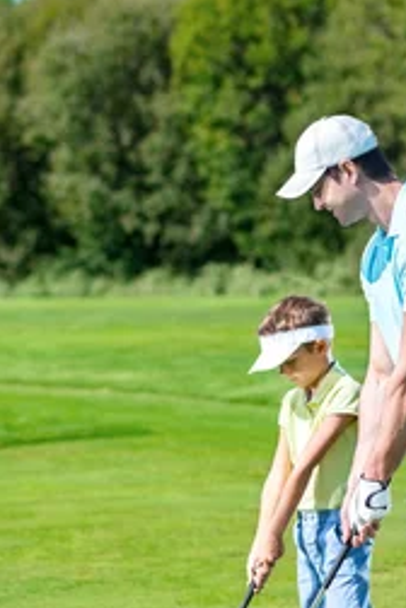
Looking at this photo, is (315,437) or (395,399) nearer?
(395,399)

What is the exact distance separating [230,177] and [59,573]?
62132 millimetres

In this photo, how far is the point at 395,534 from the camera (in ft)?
42.9

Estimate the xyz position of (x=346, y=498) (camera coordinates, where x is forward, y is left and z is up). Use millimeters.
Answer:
(6199, -458, -619)

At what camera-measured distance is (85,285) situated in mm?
77025

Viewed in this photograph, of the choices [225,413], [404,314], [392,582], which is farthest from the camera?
[225,413]

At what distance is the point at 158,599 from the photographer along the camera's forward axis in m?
10.3

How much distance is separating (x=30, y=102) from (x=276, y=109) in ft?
35.6

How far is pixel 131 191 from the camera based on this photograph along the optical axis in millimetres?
76482

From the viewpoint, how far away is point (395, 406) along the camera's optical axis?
5.73 metres

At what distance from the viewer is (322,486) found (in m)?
6.86

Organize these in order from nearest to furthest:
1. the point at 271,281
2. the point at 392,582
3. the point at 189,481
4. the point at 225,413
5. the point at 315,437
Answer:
1. the point at 315,437
2. the point at 392,582
3. the point at 189,481
4. the point at 225,413
5. the point at 271,281

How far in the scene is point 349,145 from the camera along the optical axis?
19.2 ft

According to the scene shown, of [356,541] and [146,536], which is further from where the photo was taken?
[146,536]

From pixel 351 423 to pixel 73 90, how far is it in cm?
7095

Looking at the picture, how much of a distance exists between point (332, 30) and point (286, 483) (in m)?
61.8

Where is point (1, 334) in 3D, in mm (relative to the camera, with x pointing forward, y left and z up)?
(38773, 4011, -598)

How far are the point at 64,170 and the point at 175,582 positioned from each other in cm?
6806

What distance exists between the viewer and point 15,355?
33.4 metres

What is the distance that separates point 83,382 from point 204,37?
154 ft

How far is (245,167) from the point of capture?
7354 cm

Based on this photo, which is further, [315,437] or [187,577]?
[187,577]

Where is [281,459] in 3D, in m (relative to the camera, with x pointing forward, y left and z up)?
(7.01, -0.28, -0.56)
